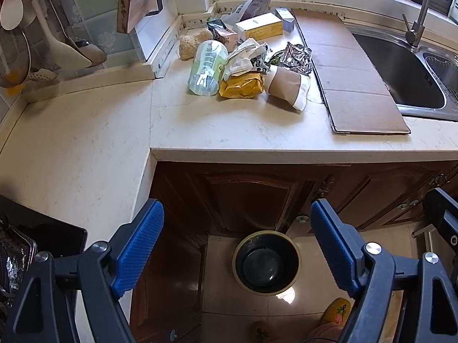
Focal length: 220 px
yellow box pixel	(260,29)
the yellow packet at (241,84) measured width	44 millimeters
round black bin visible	yes
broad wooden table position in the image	not in frame
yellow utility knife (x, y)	not in this picture
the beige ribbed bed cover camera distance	beige ribbed bed cover not found
